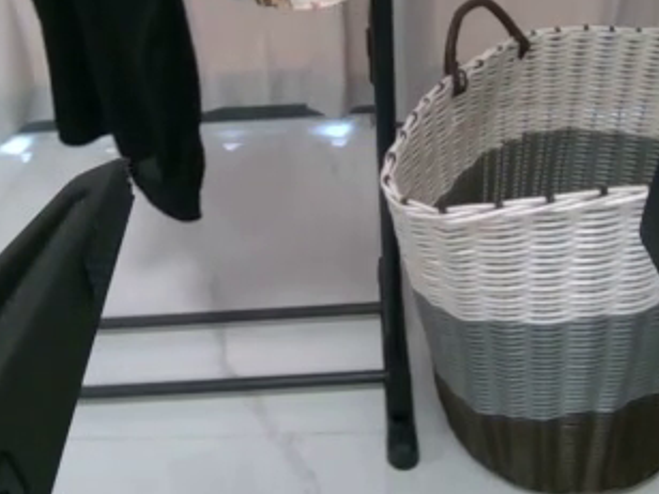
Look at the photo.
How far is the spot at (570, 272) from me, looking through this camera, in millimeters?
596 mm.
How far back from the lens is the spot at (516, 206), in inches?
22.1 in.
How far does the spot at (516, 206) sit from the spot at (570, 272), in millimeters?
85 mm.
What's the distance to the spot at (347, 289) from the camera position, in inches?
46.7 in.
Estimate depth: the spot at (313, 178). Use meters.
1.463 m.
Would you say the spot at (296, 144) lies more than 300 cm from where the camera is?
No.
